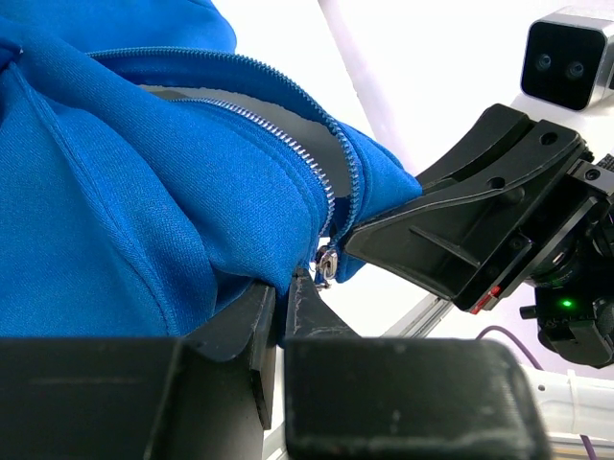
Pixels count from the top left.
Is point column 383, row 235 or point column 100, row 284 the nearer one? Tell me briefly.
Point column 100, row 284, by the look of it.
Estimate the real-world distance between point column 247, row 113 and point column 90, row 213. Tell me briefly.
Approximately 66 mm.
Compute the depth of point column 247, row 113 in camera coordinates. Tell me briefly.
143 mm.
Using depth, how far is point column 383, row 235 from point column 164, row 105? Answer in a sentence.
They're about 107 mm apart.
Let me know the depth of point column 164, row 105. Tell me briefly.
Depth: 135 mm.
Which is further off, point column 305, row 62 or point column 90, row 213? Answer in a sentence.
Point column 305, row 62 is more distant.
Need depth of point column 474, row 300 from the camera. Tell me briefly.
About 198 mm.
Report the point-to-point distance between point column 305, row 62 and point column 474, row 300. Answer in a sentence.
That's roughly 550 mm.
